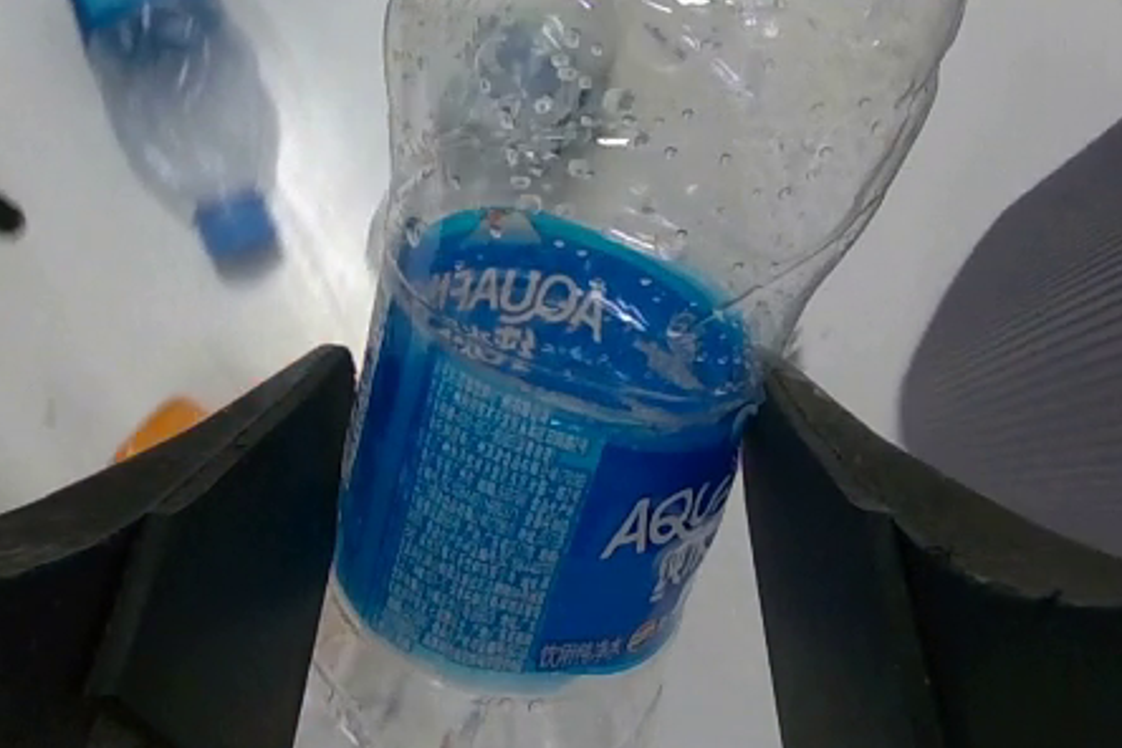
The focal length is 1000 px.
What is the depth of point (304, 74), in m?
0.49
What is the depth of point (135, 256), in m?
0.46
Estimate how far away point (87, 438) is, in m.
0.43
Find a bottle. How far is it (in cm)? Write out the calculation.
Position in the image: (175, 72)
Edge pixels: (91, 65), (223, 14)
Size in the image = √((223 − 91)² + (65 − 14)²) = 142 px
Real size ≈ 6.3 cm
Depth = focal length × real size ÷ size in the image = 1000 × 6.3 ÷ 142 = 44.4 cm
